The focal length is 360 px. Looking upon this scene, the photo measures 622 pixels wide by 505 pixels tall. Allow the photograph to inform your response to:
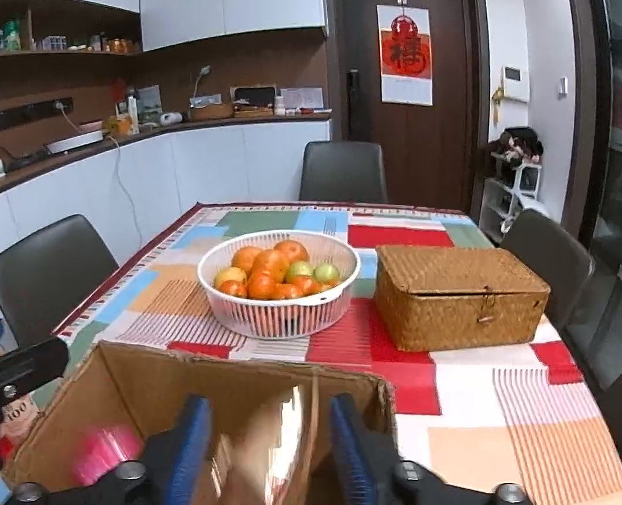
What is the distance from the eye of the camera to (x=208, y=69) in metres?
1.937

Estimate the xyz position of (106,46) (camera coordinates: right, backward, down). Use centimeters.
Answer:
(-115.1, -163.4, -130.7)

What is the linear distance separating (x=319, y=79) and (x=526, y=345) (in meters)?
1.910

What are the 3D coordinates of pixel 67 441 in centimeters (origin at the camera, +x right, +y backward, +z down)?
(-18.0, -19.3, 13.6)

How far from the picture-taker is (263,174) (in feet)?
6.363

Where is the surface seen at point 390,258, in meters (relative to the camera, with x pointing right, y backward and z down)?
(0.119, -0.528, 0.008)

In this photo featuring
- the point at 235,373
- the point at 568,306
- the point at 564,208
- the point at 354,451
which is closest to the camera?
the point at 354,451

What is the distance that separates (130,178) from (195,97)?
0.784 meters

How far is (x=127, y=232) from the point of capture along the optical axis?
4.916 feet

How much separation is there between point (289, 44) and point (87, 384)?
2142 mm

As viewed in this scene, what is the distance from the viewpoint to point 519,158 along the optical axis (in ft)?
5.732

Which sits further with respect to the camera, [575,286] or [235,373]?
[575,286]

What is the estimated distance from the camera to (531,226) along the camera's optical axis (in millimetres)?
763

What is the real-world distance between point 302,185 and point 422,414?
1.382 meters

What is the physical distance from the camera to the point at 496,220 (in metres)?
1.976

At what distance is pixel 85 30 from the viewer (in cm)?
146.2

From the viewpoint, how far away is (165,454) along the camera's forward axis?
0.072 meters

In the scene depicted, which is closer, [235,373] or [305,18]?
[235,373]

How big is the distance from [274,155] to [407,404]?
169.0 centimetres

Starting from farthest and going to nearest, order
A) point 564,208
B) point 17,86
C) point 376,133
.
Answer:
point 376,133
point 564,208
point 17,86

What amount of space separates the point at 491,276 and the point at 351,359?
24.2 centimetres

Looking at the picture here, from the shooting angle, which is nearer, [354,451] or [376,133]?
[354,451]

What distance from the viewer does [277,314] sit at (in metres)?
0.468
